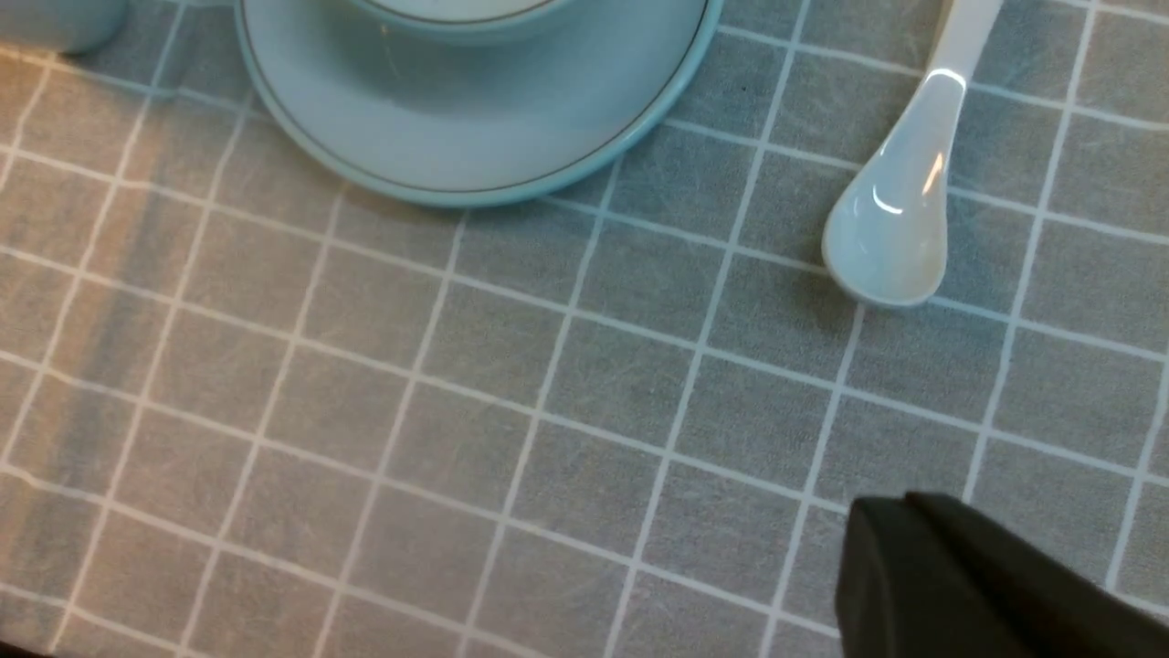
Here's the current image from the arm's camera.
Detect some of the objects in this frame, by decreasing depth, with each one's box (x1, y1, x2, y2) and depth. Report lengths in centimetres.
1. gray checkered tablecloth: [0, 0, 1169, 658], 31.1 cm
2. light blue plate: [237, 0, 723, 207], 31.0 cm
3. white ceramic spoon: [822, 0, 1003, 308], 27.3 cm

